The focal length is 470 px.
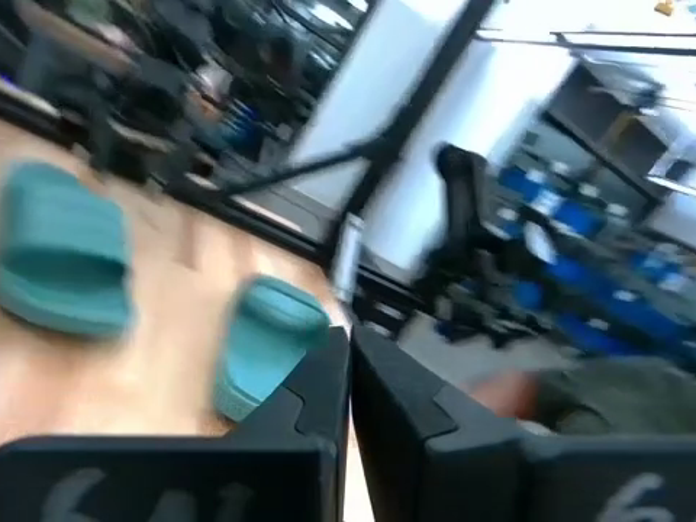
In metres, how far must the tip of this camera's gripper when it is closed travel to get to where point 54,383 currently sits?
0.277

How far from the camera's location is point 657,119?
408.8 centimetres

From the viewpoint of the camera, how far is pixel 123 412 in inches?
12.20

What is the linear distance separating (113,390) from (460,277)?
0.700 meters

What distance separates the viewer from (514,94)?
3.932m

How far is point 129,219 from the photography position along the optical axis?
0.574 m

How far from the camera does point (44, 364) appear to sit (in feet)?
0.994

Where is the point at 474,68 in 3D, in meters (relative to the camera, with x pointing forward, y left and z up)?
(3.860, -1.008, 1.540)

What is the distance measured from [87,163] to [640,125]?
14.979 ft

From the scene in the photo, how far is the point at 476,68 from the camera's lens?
386.1 centimetres

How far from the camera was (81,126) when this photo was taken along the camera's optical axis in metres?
0.519

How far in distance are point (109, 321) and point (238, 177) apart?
0.511m

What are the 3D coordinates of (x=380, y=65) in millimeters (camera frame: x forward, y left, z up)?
(3613, -241, 1485)

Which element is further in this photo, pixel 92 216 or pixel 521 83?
pixel 521 83

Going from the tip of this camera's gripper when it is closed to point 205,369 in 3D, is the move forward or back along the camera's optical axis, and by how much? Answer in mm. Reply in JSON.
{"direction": "forward", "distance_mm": 294}

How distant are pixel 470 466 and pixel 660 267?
192.66 inches

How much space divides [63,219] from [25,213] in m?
0.027

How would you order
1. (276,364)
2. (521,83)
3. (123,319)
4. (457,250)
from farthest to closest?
1. (521,83)
2. (457,250)
3. (276,364)
4. (123,319)

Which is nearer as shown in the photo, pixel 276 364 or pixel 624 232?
pixel 276 364

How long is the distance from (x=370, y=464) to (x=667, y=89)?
15.950 ft

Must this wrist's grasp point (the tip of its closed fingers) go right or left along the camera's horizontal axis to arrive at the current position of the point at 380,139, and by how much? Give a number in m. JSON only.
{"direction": "right", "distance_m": 0.052}

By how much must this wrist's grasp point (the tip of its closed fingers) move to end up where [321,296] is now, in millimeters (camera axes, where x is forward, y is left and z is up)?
(616, 44, -35)

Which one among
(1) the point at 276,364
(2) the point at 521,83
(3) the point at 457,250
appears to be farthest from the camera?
(2) the point at 521,83

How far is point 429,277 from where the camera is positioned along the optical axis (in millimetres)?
967

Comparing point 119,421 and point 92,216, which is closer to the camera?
point 119,421

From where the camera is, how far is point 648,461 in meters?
0.037

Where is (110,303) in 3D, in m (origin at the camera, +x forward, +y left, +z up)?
(0.357, 0.188, -0.034)
